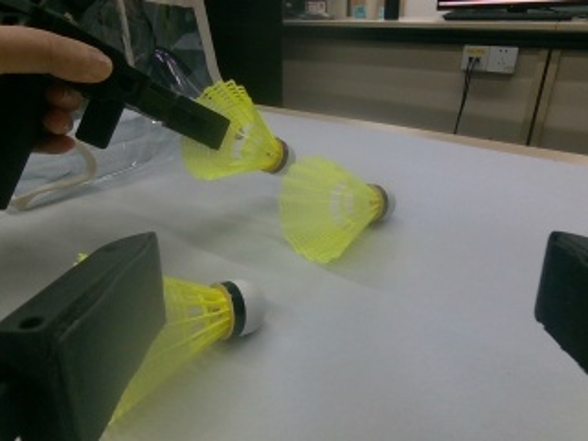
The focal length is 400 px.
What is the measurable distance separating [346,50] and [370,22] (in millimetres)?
155

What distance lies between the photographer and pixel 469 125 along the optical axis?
4.623ft

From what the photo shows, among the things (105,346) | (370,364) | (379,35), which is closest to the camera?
(105,346)

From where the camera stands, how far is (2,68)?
19.2 cm

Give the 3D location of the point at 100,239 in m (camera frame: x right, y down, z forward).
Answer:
(-0.134, 0.013, 0.283)

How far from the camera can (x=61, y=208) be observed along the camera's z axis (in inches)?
13.00

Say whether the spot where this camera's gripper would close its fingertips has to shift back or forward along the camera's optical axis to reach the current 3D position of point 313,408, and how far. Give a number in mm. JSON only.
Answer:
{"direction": "forward", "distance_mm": 47}

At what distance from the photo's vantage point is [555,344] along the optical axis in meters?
0.178

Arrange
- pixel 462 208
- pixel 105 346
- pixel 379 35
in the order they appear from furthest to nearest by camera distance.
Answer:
pixel 379 35
pixel 462 208
pixel 105 346

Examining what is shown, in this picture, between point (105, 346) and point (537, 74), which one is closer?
point (105, 346)

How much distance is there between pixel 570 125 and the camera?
122.4 centimetres

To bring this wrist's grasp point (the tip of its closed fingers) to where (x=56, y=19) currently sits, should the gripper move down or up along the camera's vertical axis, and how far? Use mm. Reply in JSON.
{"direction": "up", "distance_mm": 105}

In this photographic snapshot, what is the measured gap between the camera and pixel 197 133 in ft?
0.860

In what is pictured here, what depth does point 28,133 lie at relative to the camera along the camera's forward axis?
0.753 ft

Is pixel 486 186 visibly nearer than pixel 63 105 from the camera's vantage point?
No

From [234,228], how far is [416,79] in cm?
136.9

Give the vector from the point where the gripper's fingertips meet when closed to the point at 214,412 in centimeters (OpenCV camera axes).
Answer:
(-4.6, 7.0, 4.8)

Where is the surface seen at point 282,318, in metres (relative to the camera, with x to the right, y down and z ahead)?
(-0.006, 0.050, 0.204)

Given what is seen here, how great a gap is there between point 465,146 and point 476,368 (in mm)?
302

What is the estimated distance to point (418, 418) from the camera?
0.151 metres

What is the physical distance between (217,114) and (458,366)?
20.3cm

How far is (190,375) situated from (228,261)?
0.086 meters

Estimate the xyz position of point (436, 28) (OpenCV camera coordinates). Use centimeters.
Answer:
(48.8, -65.6, 133.4)

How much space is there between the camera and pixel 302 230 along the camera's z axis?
0.862 feet

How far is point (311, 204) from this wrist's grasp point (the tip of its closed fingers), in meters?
0.154

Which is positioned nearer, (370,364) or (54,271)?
(370,364)

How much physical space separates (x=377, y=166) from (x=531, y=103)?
1.172 m
